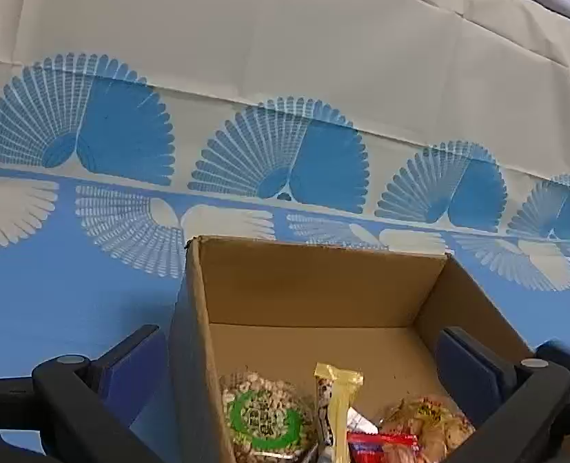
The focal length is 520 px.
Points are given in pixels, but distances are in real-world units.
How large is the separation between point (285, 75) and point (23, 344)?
481 mm

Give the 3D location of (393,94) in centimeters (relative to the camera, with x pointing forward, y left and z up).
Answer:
(75.1, -16.6, 20.9)

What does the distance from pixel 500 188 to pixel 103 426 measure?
36.31 inches

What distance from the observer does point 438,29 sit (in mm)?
736

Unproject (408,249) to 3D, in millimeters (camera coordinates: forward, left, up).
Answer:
(779, -191, -29)

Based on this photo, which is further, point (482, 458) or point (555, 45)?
point (555, 45)

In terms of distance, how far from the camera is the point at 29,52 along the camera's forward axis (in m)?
0.560

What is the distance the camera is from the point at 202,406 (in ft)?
1.067

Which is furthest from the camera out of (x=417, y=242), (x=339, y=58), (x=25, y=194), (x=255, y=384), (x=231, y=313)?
(x=417, y=242)

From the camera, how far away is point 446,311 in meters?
0.530

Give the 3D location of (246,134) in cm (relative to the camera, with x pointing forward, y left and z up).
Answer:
(70.0, 5.4, 13.5)

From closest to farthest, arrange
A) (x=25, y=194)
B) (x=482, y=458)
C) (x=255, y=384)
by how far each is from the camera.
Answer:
(x=482, y=458), (x=255, y=384), (x=25, y=194)

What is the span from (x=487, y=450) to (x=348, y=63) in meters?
0.704

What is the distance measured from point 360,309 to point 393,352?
61 mm

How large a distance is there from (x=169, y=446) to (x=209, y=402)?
138 millimetres

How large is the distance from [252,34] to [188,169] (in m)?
0.204

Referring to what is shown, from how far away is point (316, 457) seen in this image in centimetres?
36.7

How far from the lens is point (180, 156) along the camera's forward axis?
68.1cm

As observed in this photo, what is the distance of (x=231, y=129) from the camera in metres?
0.691

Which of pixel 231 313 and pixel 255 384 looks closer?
pixel 255 384

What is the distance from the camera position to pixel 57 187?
0.635 meters

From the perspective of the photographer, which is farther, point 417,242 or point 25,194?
point 417,242

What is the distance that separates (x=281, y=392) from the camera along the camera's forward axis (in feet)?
1.368
